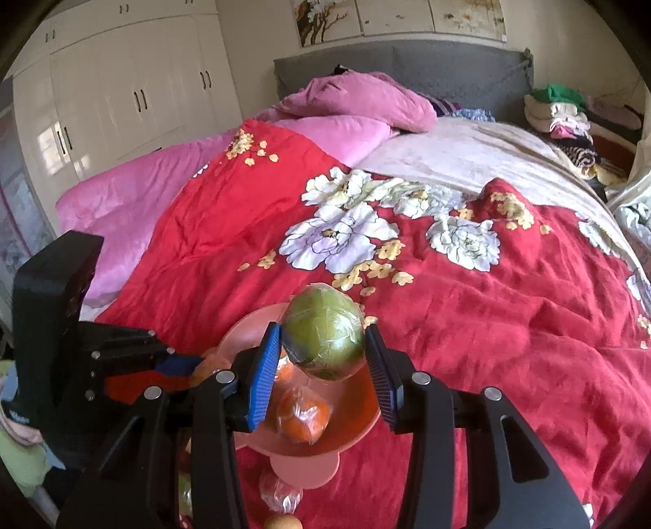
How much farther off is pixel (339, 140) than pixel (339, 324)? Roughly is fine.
Around 43 cm
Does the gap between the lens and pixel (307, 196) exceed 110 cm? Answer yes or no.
No
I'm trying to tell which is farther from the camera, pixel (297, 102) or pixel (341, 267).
Pixel (297, 102)
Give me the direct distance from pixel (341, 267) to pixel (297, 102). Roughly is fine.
Around 77 cm
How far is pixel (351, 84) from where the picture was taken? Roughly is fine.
Around 68 cm
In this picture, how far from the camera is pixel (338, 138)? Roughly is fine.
Around 54 cm
